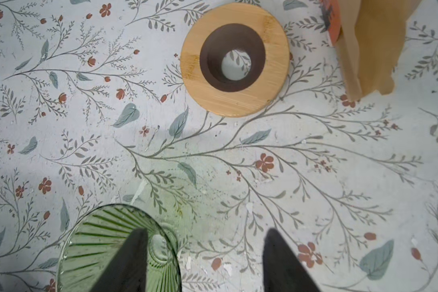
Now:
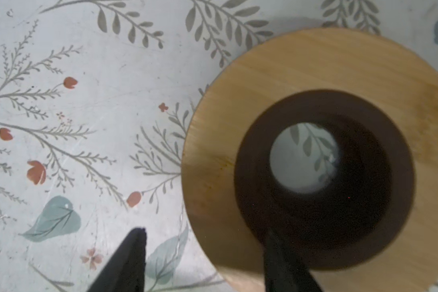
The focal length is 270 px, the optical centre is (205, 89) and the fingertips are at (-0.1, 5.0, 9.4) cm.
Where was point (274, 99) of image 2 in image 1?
[211, 30]
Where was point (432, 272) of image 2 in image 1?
[278, 84]
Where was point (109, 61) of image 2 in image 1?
[152, 40]
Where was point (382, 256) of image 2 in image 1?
[256, 81]
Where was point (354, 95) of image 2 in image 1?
[239, 24]
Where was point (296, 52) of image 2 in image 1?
[218, 13]
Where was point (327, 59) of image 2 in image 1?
[229, 14]
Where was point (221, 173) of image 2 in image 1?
[195, 62]
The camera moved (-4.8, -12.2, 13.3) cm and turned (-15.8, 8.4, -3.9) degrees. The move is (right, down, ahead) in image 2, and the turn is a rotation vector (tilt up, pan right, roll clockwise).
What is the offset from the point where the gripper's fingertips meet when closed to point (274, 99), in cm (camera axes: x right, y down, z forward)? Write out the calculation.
Same point in image 1: (211, 30)
Lens distortion: small
Corrected for the turn = (211, 30) rotated by (15.8, -8.4, 3.9) degrees = (177, -57)
Shift in y = -57 - 99 = -156 px
Pixels from centre = -57 - 89 = -146 px
Depth = (focal length * move down - pixels from centre * move ahead) / shift = (270 * (-12.2) - (-146) * 13.3) / (-156) = (-3294 - (-1941.8)) / (-156) = -1352.2 / (-156) = 8.7 cm
Right of the camera = (x - centre x) * depth / focal length = (274 - 205) * 8.7 / 270 = 2.2 cm
Down from the camera = (y - centre y) * depth / focal length = (99 - 89) * 8.7 / 270 = 0.3 cm
From the fingertips = (right, down, depth) - fingertips = (2.2, 0.3, 8.7) - (-0.1, 5.0, 9.4) = (2.3, -4.7, -0.7) cm
Would the fingertips close on that exact spot? no
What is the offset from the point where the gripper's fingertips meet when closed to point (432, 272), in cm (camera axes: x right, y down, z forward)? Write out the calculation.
Same point in image 1: (278, 84)
Lens distortion: small
Corrected for the turn = (278, 84) rotated by (15.8, -8.4, 3.9) degrees = (242, 12)
Shift in y = 12 - 272 = -260 px
Pixels from centre = 12 - 89 = -77 px
Depth = (focal length * move down - pixels from centre * move ahead) / shift = (270 * (-12.2) - (-77) * 13.3) / (-260) = (-3294 - (-1024.1)) / (-260) = -2269.9 / (-260) = 8.7 cm
Right of the camera ~ 7.4 cm
Down from the camera ~ 5.6 cm
From the fingertips = (right, down, depth) - fingertips = (7.4, 5.6, 8.7) - (-0.1, 5.0, 9.4) = (7.5, 0.6, -0.7) cm
Would the fingertips close on that exact spot? no
